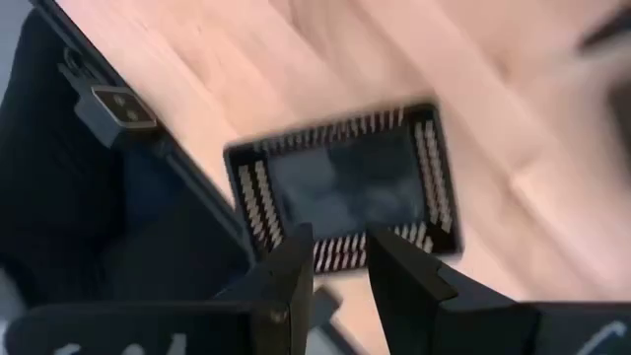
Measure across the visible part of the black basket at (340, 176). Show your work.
True size ≈ 15.9 cm
Edges: (241, 214), (450, 176)
Size in the image = √((450 − 241)² + (214 − 176)²) = 212 px
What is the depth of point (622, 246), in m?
0.243
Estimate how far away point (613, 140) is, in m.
0.234
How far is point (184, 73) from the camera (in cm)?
29.2
